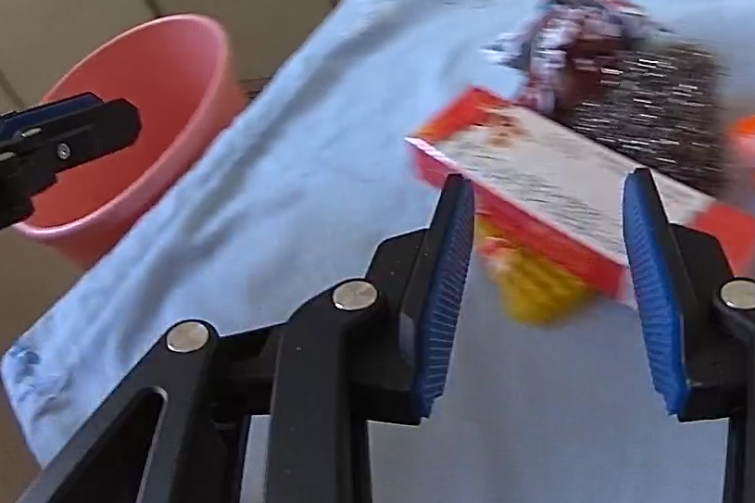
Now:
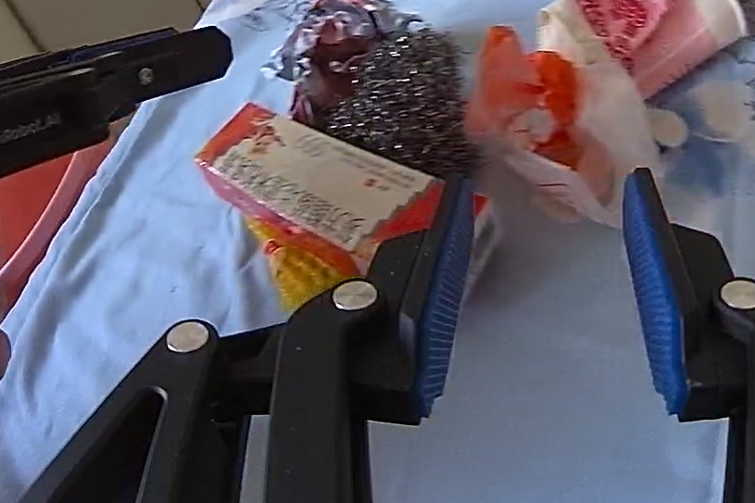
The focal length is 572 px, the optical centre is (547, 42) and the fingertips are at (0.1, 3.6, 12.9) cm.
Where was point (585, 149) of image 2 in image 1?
out of view
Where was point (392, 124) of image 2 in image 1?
[657, 136]
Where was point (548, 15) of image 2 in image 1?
out of view
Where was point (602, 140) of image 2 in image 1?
out of view
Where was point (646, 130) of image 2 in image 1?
out of view
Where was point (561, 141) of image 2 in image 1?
out of view
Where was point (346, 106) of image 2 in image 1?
[600, 108]
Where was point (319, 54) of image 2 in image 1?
[572, 49]
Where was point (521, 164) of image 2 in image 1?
out of view
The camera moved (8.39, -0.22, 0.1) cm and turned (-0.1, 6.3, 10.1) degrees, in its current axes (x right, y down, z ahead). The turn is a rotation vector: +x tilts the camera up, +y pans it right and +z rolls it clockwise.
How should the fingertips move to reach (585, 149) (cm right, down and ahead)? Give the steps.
In image 1: out of view, so can't triangulate
Depth by eye ≈ 18.9 cm
Right of the camera = (x − centre x) × depth ÷ focal length = (585 − 547) × 18.9 ÷ 572 = 1.3 cm
Down from the camera = (y − centre y) × depth ÷ focal length = (149 − 42) × 18.9 ÷ 572 = 3.5 cm
From the fingertips = (right, down, depth) − fingertips = (1.3, 3.5, 18.9) − (0.1, 3.6, 12.9) = (1.2, -0.1, 6.0) cm
Between the fingers? no
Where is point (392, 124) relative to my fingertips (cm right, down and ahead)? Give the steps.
In image 1: (657, 136)
Lens distortion: small
With the camera's turn undone = (657, 136) rotated by (0.1, -6.3, -10.1) degrees = (608, 119)
Disparity in x = 608 − 392 = 216 px
Pixels from centre = 608 − 547 = 61 px
Depth = (focal length × move right − pixels from centre × move ahead) ÷ disparity = (572 × 8.39 − 61 × 0.1) ÷ 216 = (4799.08 − 6.1) ÷ 216 = 4792.98 ÷ 216 = 22.2 cm
Right of the camera ≈ -6.2 cm
Down from the camera ≈ 3.3 cm
From the fingertips = (right, down, depth) − fingertips = (-6.2, 3.3, 22.2) − (0.1, 3.6, 12.9) = (-6.3, -0.3, 9.3) cm
Between the fingers? no
